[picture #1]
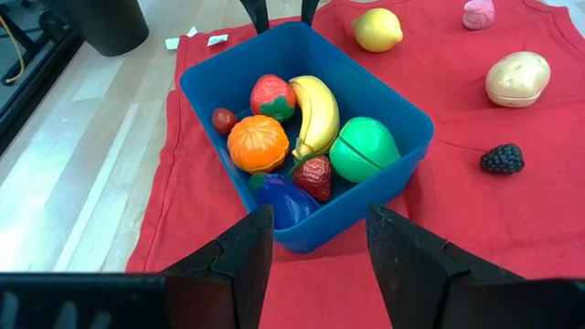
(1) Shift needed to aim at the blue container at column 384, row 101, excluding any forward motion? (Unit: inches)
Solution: right by 2.2 inches, then up by 1.0 inches
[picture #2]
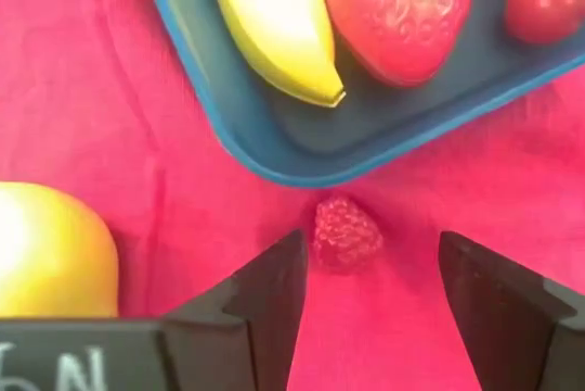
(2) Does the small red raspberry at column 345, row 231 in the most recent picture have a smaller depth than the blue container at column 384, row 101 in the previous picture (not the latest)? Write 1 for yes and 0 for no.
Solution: 1
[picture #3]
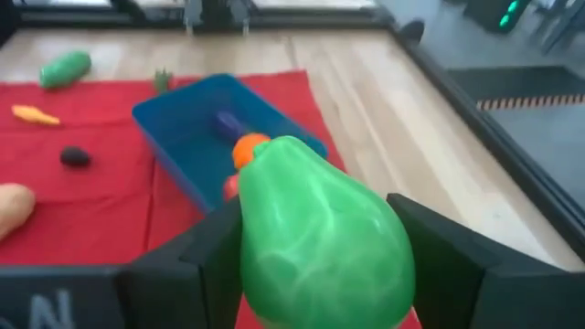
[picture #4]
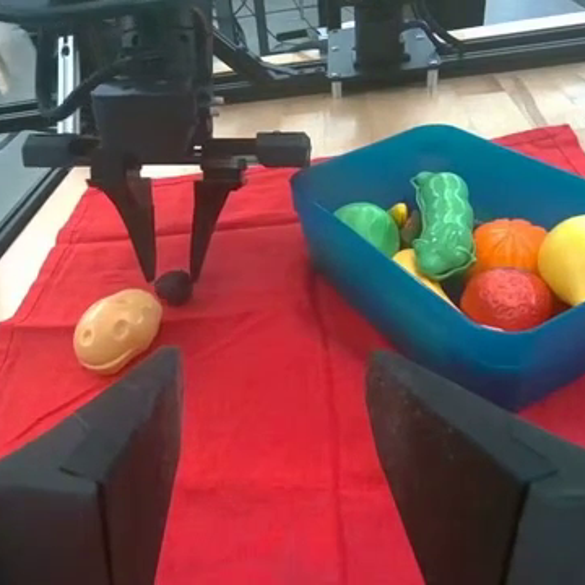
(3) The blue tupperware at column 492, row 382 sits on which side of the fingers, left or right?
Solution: right
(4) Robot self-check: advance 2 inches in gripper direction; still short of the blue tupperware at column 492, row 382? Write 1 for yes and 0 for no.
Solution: 1
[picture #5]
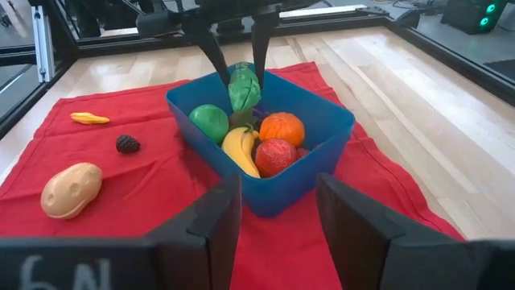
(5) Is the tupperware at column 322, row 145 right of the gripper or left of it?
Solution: right
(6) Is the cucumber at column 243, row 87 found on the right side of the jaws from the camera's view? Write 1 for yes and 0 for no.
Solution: 0
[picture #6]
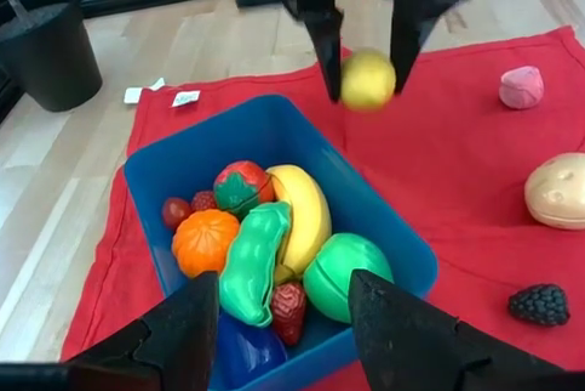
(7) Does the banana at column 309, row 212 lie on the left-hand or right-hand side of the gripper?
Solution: right
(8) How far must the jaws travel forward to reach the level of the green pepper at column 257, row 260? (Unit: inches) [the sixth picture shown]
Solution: about 4.0 inches
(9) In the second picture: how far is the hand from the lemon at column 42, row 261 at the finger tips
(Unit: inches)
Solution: about 3.6 inches
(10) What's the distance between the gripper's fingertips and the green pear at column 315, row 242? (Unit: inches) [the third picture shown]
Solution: about 1.3 inches
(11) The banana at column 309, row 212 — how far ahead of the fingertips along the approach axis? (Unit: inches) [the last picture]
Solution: about 5.8 inches
